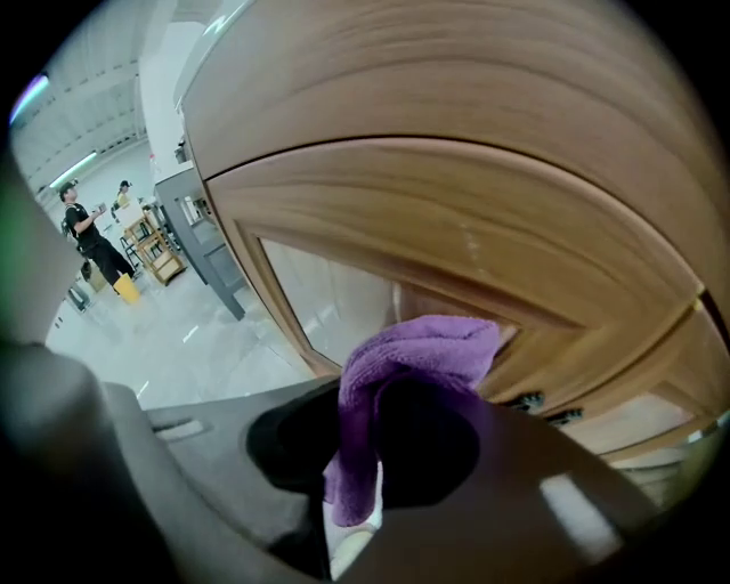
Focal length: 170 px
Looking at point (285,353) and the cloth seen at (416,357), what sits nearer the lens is the cloth seen at (416,357).
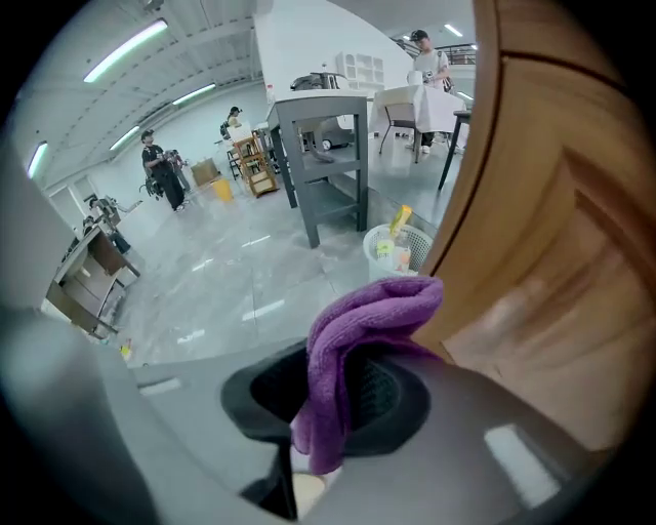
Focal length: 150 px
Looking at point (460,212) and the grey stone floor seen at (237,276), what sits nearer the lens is point (460,212).
